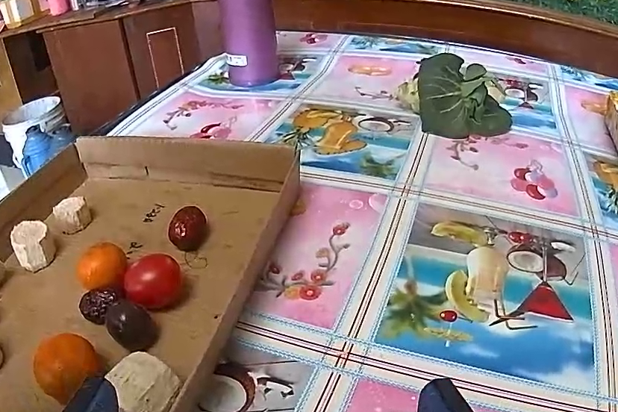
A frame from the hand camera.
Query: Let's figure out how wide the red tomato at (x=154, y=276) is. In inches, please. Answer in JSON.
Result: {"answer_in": 1.3}
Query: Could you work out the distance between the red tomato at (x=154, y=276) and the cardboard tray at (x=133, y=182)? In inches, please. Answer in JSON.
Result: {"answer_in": 6.1}
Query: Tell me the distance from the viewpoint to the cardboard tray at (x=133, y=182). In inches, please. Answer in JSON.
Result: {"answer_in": 14.4}
